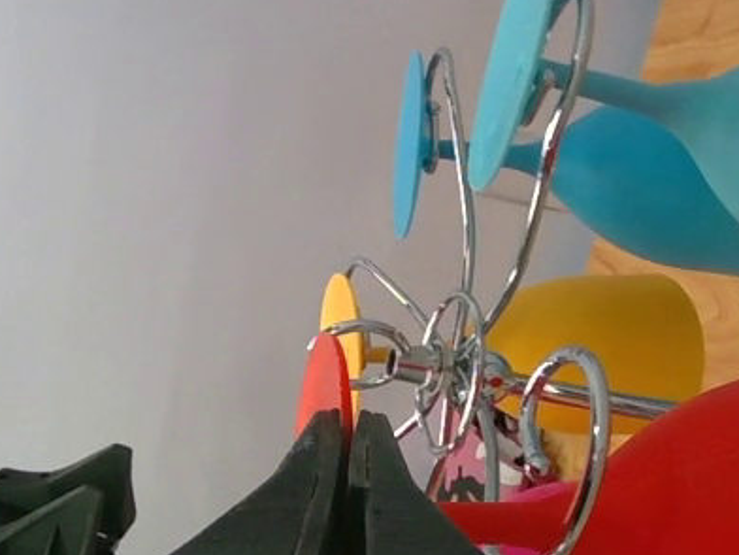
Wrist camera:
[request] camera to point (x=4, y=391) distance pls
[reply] 33.3 inches
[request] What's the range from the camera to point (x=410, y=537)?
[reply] 3.3 inches
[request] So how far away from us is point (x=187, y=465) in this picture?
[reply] 35.4 inches
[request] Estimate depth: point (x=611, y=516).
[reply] 6.3 inches
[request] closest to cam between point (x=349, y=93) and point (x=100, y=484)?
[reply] point (x=100, y=484)
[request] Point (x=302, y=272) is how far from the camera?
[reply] 34.5 inches
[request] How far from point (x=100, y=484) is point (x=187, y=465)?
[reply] 16.0 inches
